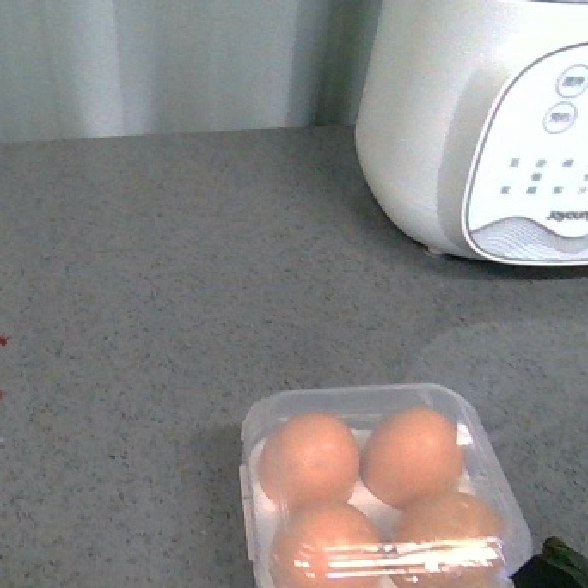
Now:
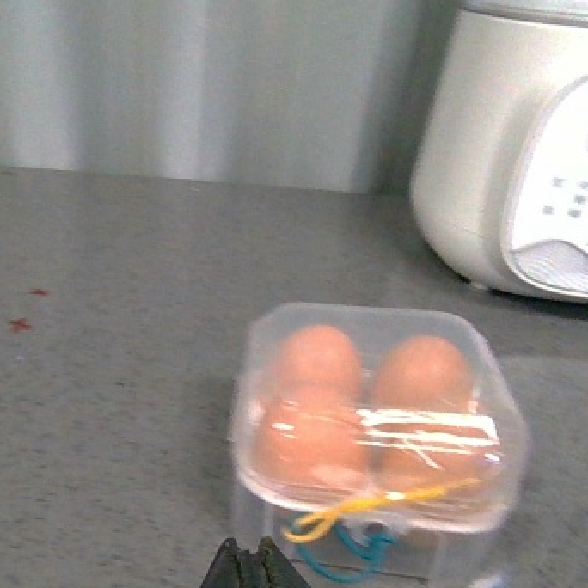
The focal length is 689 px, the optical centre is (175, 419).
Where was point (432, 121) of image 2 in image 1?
[373, 74]
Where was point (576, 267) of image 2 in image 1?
[534, 239]
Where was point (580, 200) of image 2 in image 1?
[536, 177]
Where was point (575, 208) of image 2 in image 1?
[532, 186]
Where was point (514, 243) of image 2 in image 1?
[474, 223]
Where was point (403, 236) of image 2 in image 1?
[349, 186]
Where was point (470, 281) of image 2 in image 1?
[427, 247]
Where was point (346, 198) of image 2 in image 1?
[283, 137]
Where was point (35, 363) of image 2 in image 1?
[20, 444]
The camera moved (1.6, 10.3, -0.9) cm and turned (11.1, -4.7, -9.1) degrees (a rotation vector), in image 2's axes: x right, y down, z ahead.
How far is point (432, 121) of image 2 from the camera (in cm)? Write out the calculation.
Same point in image 1: (373, 74)
Lens distortion: small
Without the rotation = (373, 74) rotated by (-11.1, 4.7, 9.1) degrees = (460, 258)
Disparity in y = 258 - 121 = 137 px
Pixels from centre = 258 - 419 = -161 px
Depth = (focal length * move down - pixels from centre * move ahead) / disparity = (689 * 10.3 - (-161) * (-0.9)) / 137 = (7096.7 - 144.9) / 137 = 6951.8 / 137 = 50.7 cm
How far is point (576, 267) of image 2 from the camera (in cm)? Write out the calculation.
Same point in image 1: (534, 239)
Lens distortion: small
Without the rotation = (534, 239) rotated by (-11.1, 4.7, 9.1) degrees = (614, 435)
Disparity in y = 435 - 267 = 168 px
Pixels from centre = 435 - 419 = 16 px
Depth = (focal length * move down - pixels from centre * move ahead) / disparity = (689 * 10.3 - 16 * (-0.9)) / 168 = (7096.7 - (-14.4)) / 168 = 7111.1 / 168 = 42.3 cm
